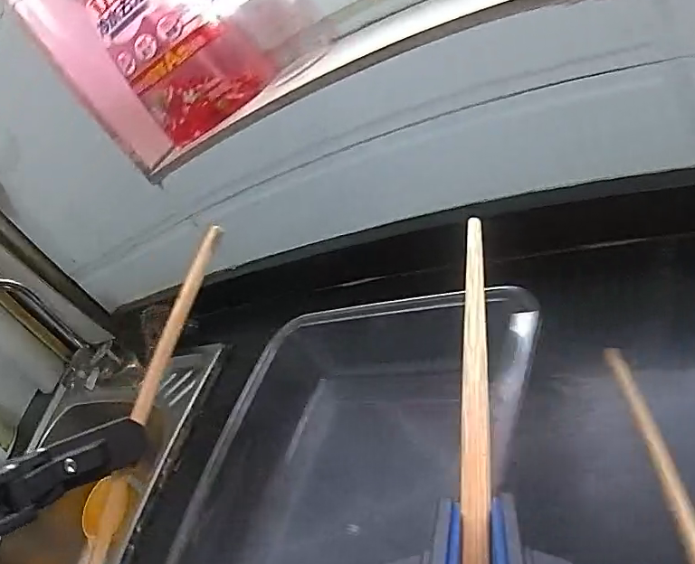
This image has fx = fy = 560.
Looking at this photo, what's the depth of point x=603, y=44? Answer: 25.1 cm
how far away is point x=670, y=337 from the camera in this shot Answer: 27.6 cm
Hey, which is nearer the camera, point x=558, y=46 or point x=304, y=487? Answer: point x=558, y=46
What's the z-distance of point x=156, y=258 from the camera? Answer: 62.5 cm
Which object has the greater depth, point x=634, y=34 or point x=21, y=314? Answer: point x=21, y=314
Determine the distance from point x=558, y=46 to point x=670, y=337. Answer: 17.6 cm
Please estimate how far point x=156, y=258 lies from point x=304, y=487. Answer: 36.5 cm
